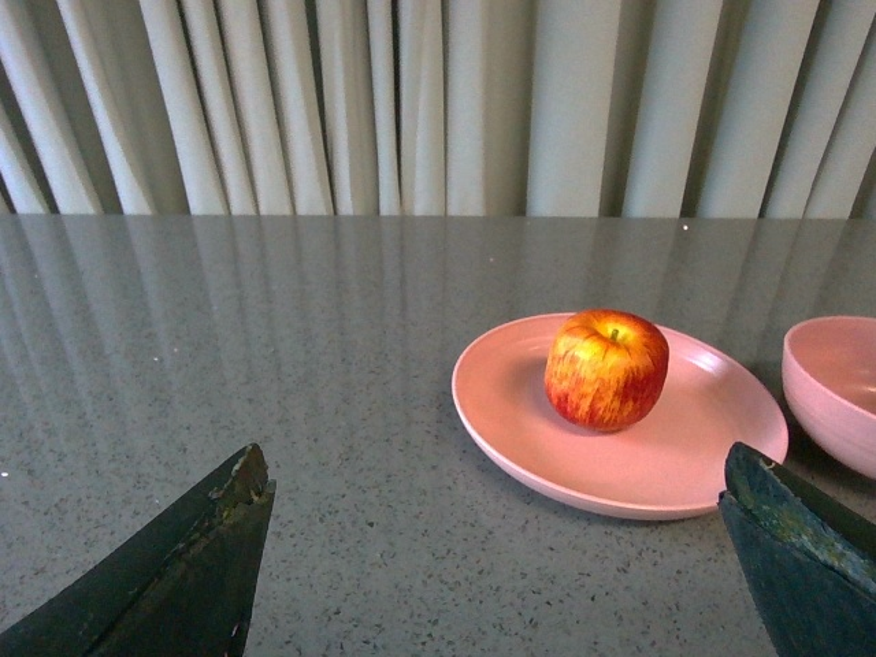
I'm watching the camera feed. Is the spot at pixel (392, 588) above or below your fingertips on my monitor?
The spot at pixel (392, 588) appears below the fingertips in the photo.
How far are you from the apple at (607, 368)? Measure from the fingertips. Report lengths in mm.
approx 213 millimetres
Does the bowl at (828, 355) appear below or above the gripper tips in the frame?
In the frame, the bowl at (828, 355) is above the gripper tips.
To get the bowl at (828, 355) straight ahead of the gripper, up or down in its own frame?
The gripper should go down.
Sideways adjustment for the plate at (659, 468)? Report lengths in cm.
Something like 11.6 centimetres right.
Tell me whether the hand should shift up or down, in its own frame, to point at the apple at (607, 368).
Shift down.
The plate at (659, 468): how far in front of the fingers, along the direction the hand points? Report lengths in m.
About 0.151 metres along the axis.
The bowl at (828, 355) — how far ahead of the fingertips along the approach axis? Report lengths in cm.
Close to 22.6 centimetres.
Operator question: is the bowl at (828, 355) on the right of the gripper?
yes
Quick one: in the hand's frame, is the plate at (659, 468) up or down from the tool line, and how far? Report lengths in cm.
Move 14.9 centimetres down.
